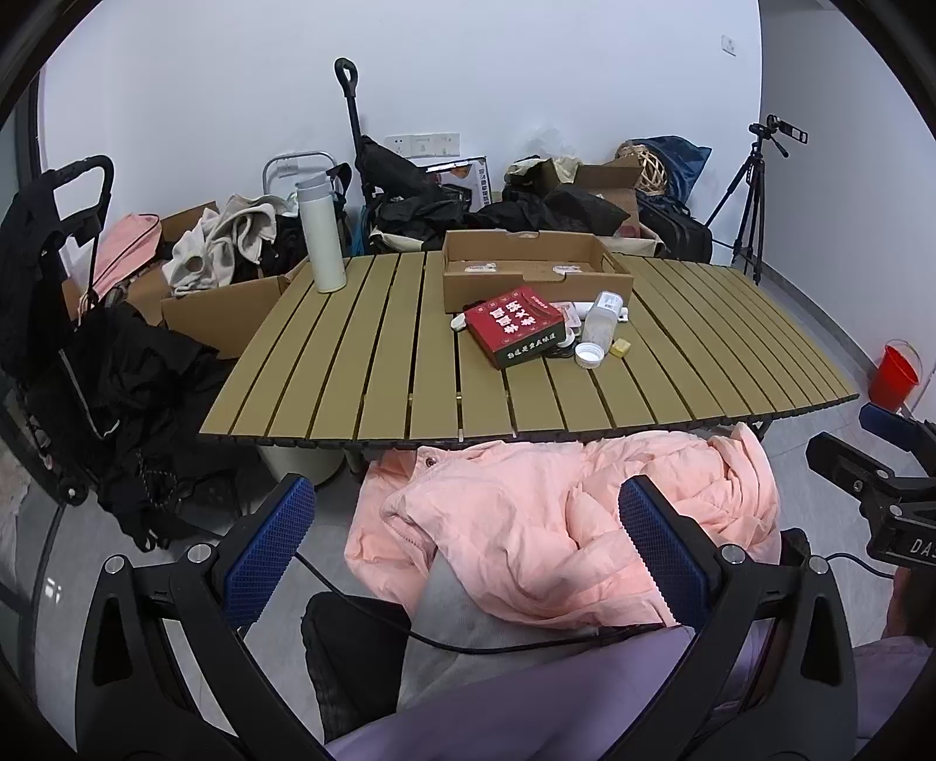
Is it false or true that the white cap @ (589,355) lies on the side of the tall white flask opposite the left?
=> True
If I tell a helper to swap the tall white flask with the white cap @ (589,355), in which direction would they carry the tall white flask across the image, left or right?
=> Right
